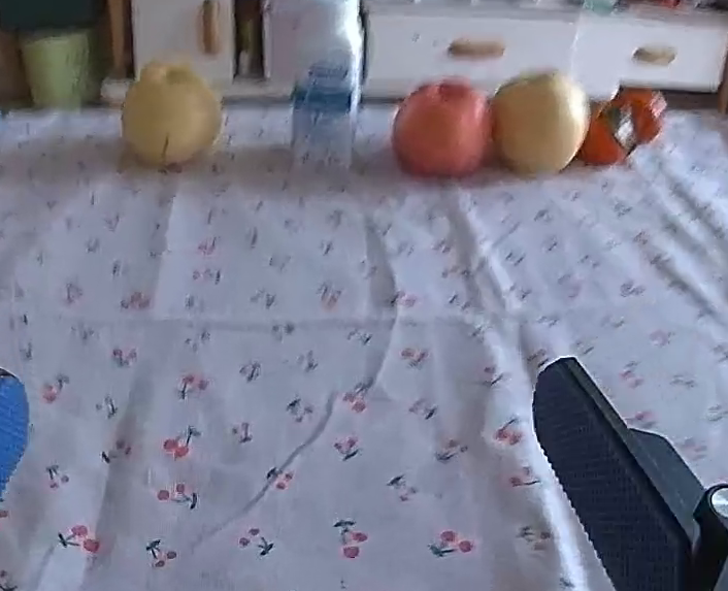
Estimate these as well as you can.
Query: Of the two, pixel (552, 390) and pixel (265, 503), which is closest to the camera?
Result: Pixel (552, 390), I think.
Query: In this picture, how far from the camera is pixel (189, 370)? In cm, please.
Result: The depth is 31.1 centimetres.
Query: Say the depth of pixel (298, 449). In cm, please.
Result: Its depth is about 28.0 centimetres.
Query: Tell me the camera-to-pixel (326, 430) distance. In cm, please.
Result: Close to 29.0 centimetres.
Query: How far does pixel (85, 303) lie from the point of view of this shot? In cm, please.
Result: Pixel (85, 303) sits about 34.0 centimetres away.
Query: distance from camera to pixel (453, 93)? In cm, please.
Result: Its depth is about 44.2 centimetres.
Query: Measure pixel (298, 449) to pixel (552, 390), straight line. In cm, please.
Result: Straight line: 18.6 centimetres.
